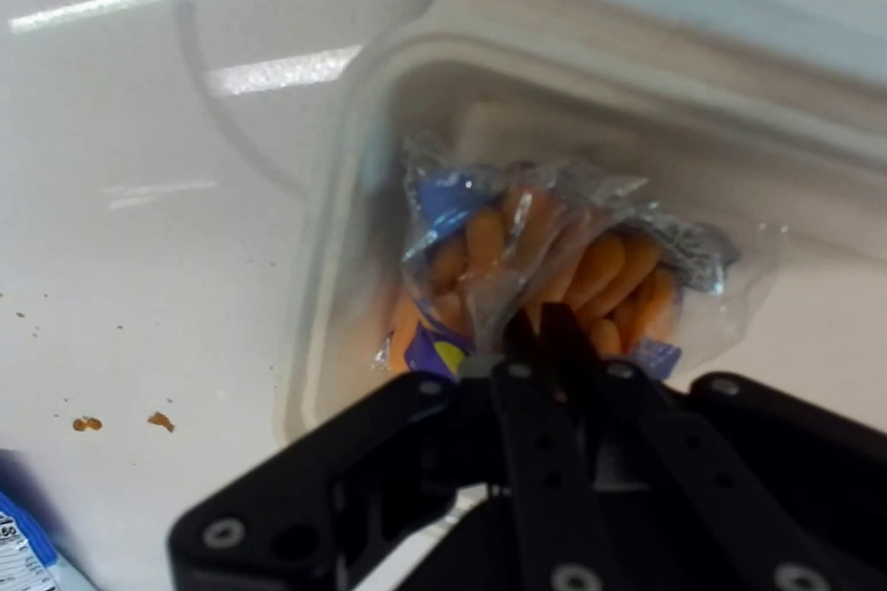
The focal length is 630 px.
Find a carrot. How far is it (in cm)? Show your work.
Location: (640, 248)
Edges: (599, 316), (649, 239)
Apparent span = √((649 - 599)² + (316 - 239)²) = 92 px
Physical span ≈ 2.5 cm
Distance = focal length × physical span / apparent span = 630 × 2.5 / 92 = 17.1 cm
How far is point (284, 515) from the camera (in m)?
0.088
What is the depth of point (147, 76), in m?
0.190
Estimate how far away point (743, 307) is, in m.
0.187
